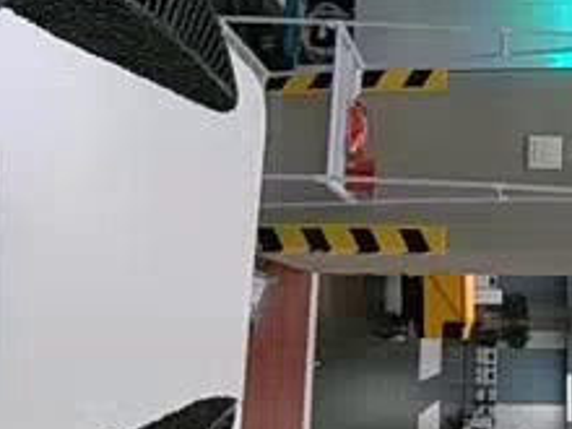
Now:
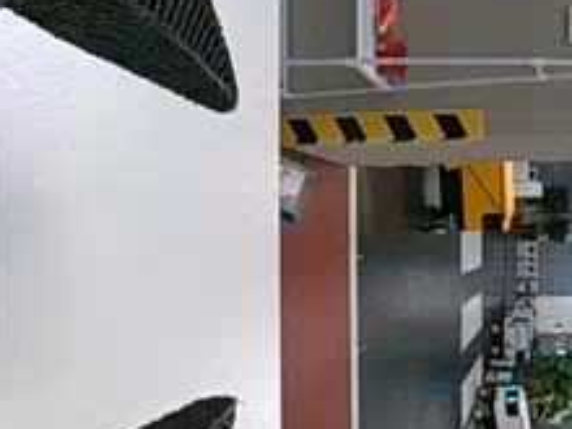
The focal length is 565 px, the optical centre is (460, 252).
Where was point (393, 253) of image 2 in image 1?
[351, 358]
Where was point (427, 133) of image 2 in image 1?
[391, 247]
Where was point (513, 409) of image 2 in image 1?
out of view
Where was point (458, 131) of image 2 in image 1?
[421, 245]
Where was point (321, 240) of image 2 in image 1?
[277, 347]
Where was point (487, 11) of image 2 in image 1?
[452, 136]
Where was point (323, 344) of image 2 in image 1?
out of view
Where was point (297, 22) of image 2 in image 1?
[271, 136]
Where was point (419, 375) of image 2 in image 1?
out of view
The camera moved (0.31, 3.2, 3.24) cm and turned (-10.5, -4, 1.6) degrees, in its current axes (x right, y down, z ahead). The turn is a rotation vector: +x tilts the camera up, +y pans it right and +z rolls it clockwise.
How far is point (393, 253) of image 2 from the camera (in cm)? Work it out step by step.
In image 1: (351, 358)
Lens distortion: small
Without the rotation = (351, 358) rotated by (10.5, 4, -1.6) degrees = (395, 255)
Parallax in x = 395 - 393 = 2 px, too small to triangulate
Estimated depth ~ 397.3 cm
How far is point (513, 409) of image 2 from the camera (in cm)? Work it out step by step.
In image 1: out of view, so can't triangulate
Estimated depth ~ 734.5 cm
